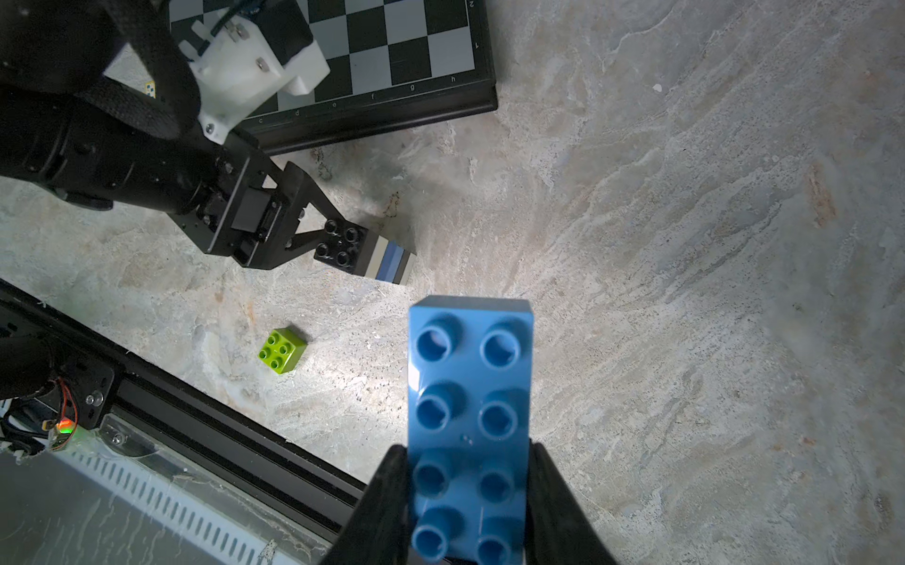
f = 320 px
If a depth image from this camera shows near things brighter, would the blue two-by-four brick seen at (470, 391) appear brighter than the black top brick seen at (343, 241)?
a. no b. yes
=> b
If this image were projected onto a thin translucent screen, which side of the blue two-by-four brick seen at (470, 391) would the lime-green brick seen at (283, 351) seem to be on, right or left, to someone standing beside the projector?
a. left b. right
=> a
